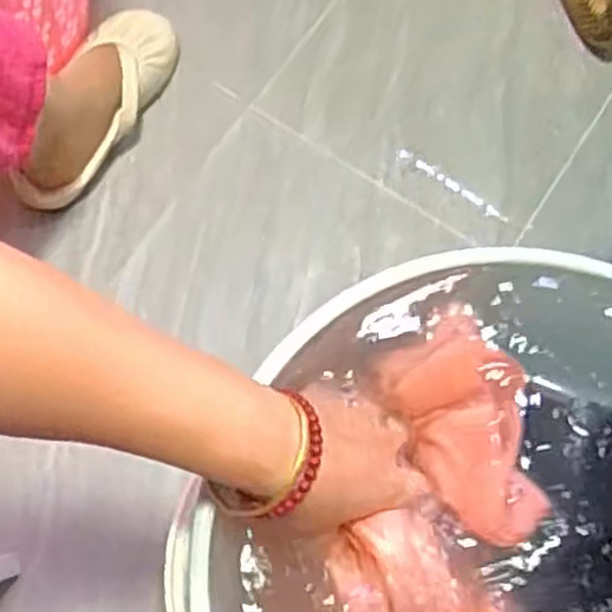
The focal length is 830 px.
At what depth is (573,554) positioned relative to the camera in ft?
1.376

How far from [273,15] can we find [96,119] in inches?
10.06

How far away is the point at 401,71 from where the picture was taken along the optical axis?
3.023 feet

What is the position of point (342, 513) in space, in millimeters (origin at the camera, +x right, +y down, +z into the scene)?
(18, 105, 418)

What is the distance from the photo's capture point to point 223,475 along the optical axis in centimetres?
36.4

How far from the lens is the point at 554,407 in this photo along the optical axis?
0.443 metres

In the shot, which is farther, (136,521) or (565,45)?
(565,45)

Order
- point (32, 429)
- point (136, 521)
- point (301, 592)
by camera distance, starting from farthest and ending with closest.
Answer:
1. point (136, 521)
2. point (301, 592)
3. point (32, 429)

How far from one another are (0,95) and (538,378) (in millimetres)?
426

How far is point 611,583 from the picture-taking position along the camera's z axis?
0.414m

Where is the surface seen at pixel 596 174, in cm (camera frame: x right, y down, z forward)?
(31.2, -14.0, 90.3)

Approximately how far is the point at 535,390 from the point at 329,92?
1.796 feet

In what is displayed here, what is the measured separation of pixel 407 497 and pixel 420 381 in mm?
64

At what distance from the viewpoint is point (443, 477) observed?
0.449 meters

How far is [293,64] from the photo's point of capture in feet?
3.014

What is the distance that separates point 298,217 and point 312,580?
1.659 ft

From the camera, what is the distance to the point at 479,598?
16.41 inches

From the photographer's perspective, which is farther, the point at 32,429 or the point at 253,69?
the point at 253,69

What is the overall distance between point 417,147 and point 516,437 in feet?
1.643

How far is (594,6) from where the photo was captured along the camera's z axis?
0.920 metres

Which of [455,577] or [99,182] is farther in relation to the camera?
[99,182]

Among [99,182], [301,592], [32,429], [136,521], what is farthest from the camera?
[99,182]

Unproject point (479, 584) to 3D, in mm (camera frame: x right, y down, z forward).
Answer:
(88, 142, 418)
